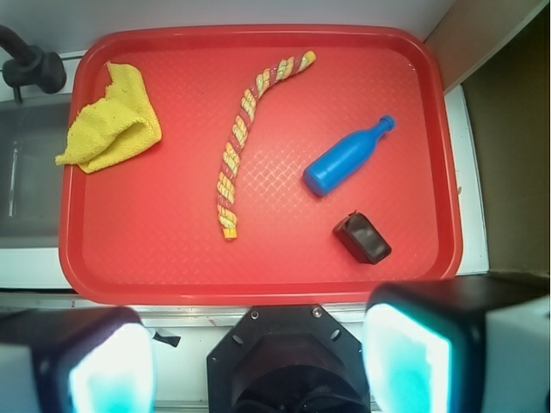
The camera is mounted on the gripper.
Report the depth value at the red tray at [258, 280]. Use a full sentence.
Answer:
The red tray at [258, 280] appears at a camera distance of 28.4 cm.
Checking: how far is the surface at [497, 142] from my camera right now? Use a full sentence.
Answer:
In this image, the depth of the surface at [497, 142] is roughly 29.3 cm.
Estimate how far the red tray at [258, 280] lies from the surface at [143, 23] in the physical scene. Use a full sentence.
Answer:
The vector from the surface at [143, 23] to the red tray at [258, 280] has a length of 30.5 cm.
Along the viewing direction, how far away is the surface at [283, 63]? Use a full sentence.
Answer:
Measured from the camera, the surface at [283, 63] is 29.8 cm away.
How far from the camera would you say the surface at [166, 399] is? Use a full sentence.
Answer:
From the viewpoint of this photo, the surface at [166, 399] is 27.0 cm away.
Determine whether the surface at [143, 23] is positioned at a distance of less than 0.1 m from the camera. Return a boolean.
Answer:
False
